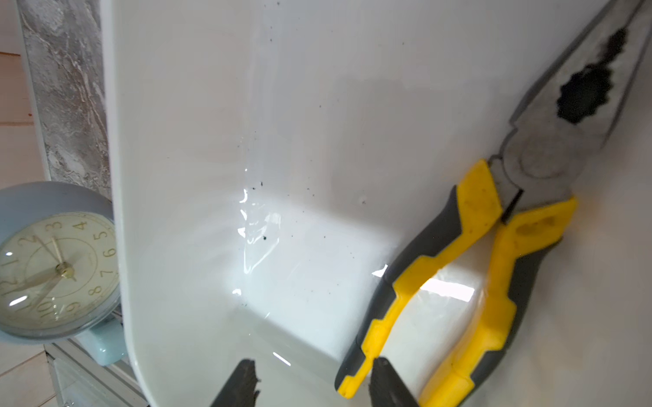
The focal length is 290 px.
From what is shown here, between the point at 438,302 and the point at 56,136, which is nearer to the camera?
the point at 438,302

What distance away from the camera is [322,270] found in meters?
0.157

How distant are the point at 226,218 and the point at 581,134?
153 millimetres

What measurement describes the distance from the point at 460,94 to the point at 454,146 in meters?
0.018

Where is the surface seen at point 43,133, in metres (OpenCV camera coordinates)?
(-0.244, -0.056, 0.245)

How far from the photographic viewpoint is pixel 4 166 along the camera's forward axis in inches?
11.45

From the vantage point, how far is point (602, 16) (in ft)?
0.275

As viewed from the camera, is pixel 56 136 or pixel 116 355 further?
pixel 56 136

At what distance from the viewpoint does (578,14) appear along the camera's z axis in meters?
0.093

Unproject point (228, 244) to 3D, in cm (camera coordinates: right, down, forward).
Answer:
(-5.8, 2.3, 17.0)

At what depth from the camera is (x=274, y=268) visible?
0.170m

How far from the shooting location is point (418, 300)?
139 mm

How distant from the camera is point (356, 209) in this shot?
14.0 centimetres

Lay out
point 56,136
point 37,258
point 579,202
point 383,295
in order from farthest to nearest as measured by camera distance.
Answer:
point 56,136 → point 37,258 → point 383,295 → point 579,202

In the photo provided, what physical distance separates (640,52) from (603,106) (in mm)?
14

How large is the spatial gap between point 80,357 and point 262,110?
379 millimetres

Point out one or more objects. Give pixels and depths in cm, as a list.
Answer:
- yellow-handled pliers (542,161): 9.3 cm

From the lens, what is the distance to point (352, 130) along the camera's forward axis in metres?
0.132
